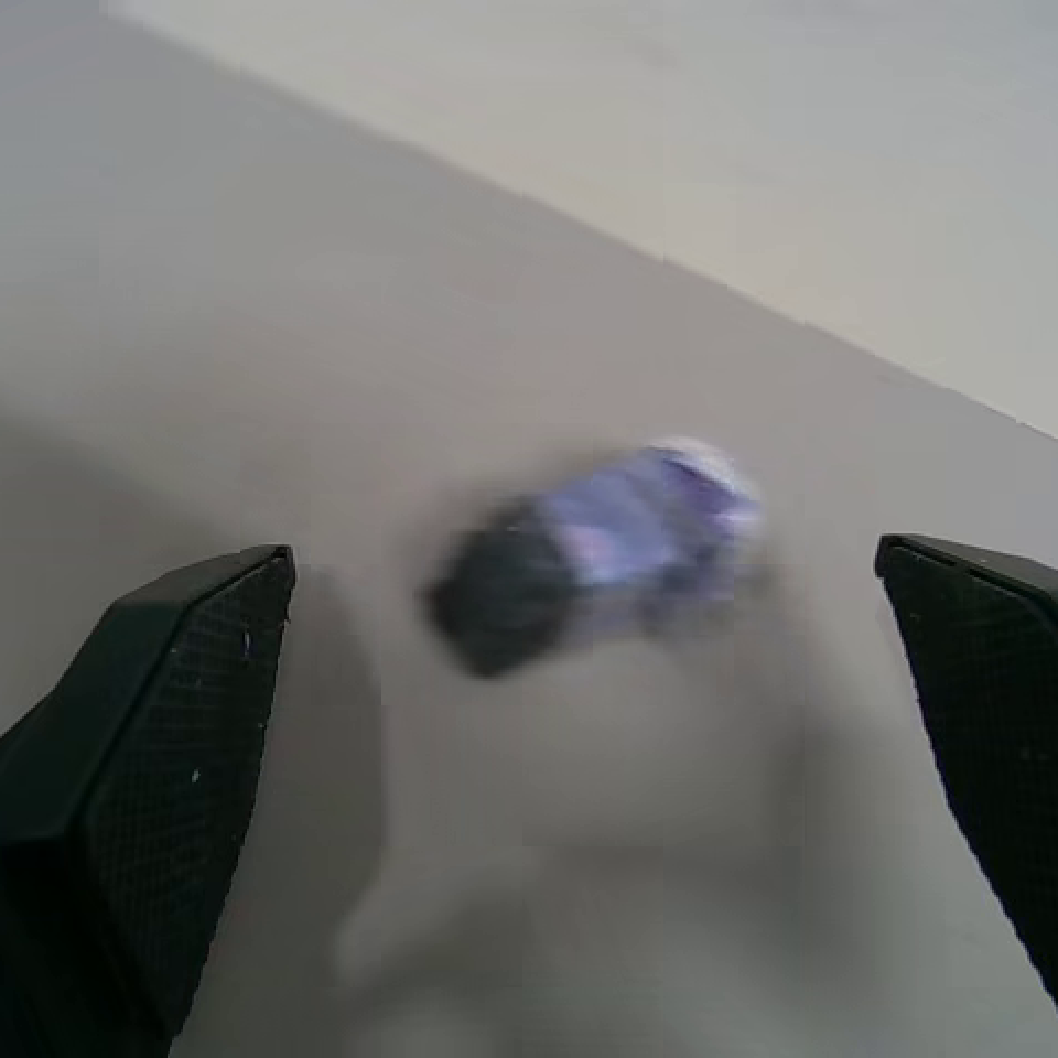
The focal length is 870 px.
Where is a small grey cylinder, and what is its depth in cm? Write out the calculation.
Pixel: (633, 530)
Opposite edges: (569, 477), (618, 633)
Apparent span = √((618 − 569)² + (633 − 477)²) = 164 px
Actual span ≈ 1.9 cm
Distance = focal length × actual span ÷ apparent span = 870 × 1.9 ÷ 164 = 10.1 cm
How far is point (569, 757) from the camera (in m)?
0.09
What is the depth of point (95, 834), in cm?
5.6
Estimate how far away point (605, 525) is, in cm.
9.9
